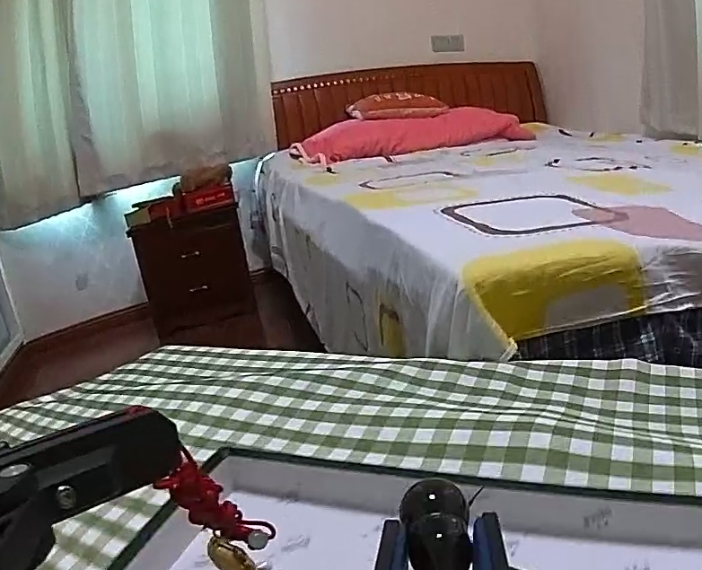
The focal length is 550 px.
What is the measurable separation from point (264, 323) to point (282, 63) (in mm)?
1226

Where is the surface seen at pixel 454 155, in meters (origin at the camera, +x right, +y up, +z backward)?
(0.326, 0.434, -1.768)

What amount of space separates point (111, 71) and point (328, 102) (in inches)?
39.35

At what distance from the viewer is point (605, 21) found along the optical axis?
6.901ft

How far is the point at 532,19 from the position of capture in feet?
8.583

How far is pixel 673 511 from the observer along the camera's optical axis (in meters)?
0.238

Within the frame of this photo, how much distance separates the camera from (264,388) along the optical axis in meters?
0.510

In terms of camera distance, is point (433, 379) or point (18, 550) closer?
point (18, 550)

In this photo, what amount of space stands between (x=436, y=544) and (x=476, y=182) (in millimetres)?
1029

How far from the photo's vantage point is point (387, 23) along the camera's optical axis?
251.5cm

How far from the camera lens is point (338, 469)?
32.7 cm

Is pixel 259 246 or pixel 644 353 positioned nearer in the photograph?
pixel 644 353

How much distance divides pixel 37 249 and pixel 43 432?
2163 millimetres

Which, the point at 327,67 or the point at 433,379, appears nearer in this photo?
the point at 433,379

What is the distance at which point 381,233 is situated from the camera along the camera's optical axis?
771 mm

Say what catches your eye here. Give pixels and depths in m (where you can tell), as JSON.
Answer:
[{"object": "cord", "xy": [198, 500]}, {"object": "gold pendant", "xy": [232, 558]}, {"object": "black bead pendant", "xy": [436, 522], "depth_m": 0.111}, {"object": "shallow white-lined box", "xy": [634, 522], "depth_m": 0.250}]

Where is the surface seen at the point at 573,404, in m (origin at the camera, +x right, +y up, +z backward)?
(0.186, -0.097, -0.429)

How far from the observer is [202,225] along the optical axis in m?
2.157
